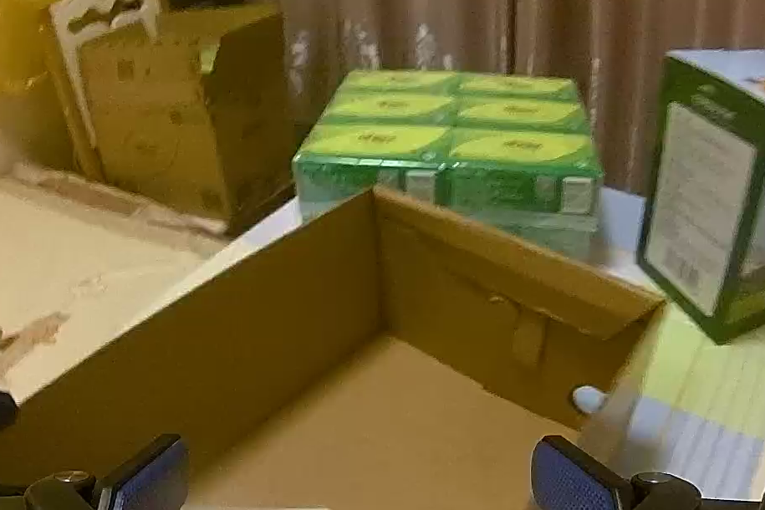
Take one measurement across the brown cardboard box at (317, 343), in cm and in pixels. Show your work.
Actual span ≈ 21.6 cm
Endpoints: (263, 506), (367, 193)
Span in pixels = √((367 - 263)² + (506 - 193)²) = 330 px
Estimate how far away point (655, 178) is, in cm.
48.1
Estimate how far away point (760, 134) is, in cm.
35.1
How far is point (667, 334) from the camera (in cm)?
46.7
